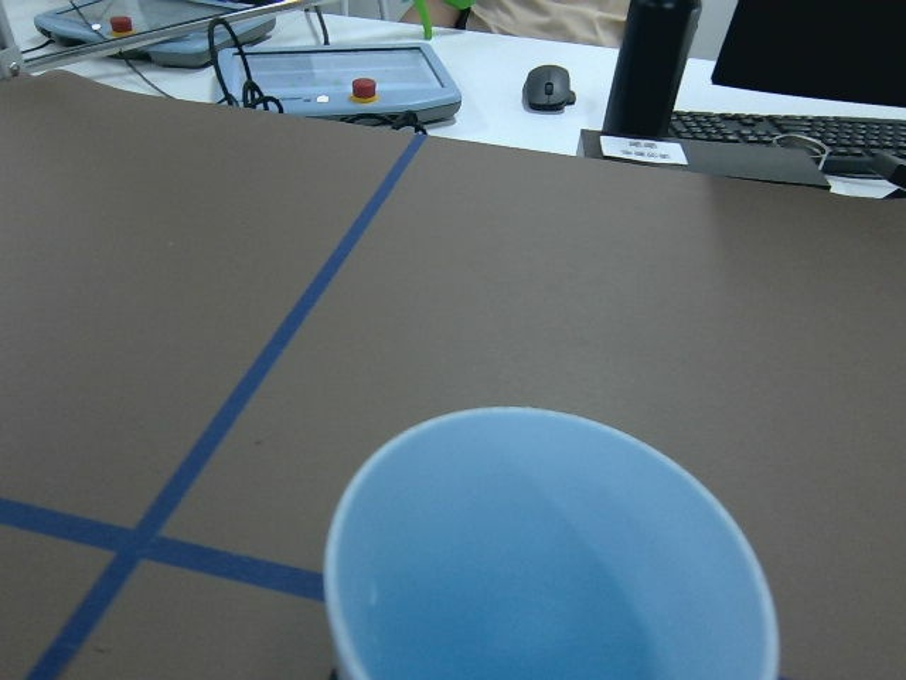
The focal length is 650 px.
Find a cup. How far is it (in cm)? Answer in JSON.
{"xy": [552, 558], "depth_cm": 17.0}
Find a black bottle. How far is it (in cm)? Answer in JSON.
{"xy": [651, 64], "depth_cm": 65.9}
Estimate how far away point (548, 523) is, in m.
0.168
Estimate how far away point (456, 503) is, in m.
0.164
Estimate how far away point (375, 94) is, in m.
0.795
